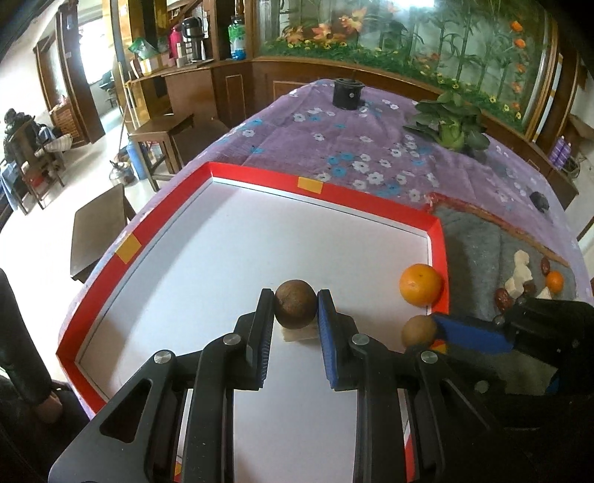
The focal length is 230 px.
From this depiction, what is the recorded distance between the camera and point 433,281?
0.473 feet

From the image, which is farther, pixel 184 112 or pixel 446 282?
pixel 184 112

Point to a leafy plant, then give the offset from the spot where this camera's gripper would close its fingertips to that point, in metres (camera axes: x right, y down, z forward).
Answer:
(451, 123), offset (0.291, -0.256, 0.176)

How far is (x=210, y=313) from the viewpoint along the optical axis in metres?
0.154

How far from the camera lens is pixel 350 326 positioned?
3.53 inches

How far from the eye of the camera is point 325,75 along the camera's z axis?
1007 mm

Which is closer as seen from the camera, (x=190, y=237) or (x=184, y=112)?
(x=190, y=237)

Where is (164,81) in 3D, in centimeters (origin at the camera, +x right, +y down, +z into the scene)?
(-111.7, -137.9, 136.2)

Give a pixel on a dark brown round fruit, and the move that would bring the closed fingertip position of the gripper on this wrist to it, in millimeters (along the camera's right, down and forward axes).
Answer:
[295,308], offset (1, -3, -22)

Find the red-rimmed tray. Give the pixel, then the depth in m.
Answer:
(319, 187), 0.217 m

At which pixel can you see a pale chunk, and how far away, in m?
[297,336], 0.127 m

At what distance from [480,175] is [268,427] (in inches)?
18.64

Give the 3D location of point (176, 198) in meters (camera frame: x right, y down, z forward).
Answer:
(-0.121, -0.046, 0.211)

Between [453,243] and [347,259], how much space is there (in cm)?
13.0

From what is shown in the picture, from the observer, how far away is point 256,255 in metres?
0.189

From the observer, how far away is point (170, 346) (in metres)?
0.134

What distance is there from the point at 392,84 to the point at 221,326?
130.7 centimetres

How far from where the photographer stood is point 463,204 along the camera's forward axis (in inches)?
9.25

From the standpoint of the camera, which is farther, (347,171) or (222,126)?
(222,126)

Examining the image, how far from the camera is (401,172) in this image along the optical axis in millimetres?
281

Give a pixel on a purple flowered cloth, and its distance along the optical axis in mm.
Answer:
(333, 140), 325 mm

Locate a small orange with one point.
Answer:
[555, 281]

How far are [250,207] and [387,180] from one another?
0.576ft
